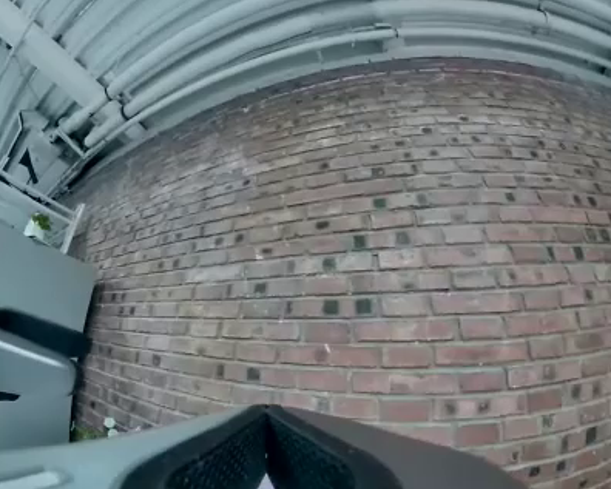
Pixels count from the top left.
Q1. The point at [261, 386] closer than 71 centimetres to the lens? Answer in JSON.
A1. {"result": true}

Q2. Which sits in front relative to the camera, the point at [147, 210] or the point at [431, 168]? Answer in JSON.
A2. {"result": "point at [431, 168]"}

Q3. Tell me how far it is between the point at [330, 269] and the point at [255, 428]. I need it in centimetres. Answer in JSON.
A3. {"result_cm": 54.5}

